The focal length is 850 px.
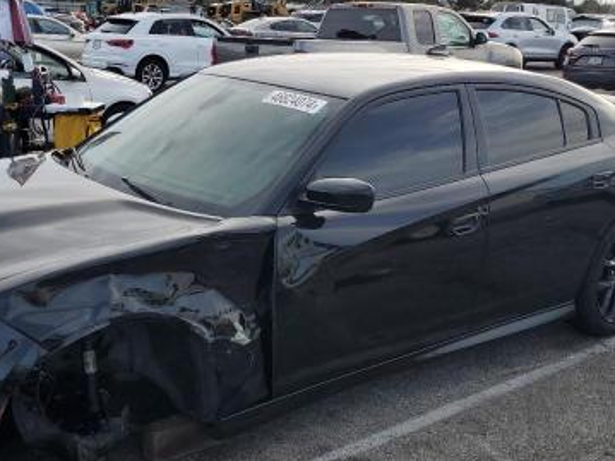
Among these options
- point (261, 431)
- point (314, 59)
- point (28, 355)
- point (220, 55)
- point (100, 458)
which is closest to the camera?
point (28, 355)

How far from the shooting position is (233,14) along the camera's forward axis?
39.1 meters

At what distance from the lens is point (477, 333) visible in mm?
4217

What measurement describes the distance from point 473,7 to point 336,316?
64.6m

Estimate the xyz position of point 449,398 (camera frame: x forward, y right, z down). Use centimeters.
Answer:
(421, 70, 83)

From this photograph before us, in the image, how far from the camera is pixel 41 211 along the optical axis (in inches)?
131

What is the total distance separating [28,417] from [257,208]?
119cm

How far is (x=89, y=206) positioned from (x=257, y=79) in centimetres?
119

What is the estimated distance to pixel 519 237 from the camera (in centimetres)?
425

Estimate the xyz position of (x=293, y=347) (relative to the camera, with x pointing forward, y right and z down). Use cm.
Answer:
(342, -6, 47)

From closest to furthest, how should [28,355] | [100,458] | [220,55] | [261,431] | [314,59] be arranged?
[28,355], [100,458], [261,431], [314,59], [220,55]

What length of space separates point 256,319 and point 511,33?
2481 centimetres

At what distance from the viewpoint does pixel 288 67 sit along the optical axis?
4.32 meters

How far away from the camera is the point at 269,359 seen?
3348mm

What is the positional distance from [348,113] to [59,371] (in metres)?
1.64

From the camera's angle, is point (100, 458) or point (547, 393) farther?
point (547, 393)

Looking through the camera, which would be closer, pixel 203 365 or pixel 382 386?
pixel 203 365

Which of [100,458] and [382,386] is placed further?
[382,386]

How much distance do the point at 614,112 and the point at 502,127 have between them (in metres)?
1.06

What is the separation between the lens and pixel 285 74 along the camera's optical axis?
4183 millimetres

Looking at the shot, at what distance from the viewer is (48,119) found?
24.1 ft

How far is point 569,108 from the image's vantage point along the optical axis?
4711 millimetres

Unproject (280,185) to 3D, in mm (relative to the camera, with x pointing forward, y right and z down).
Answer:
(3483, -114, -182)
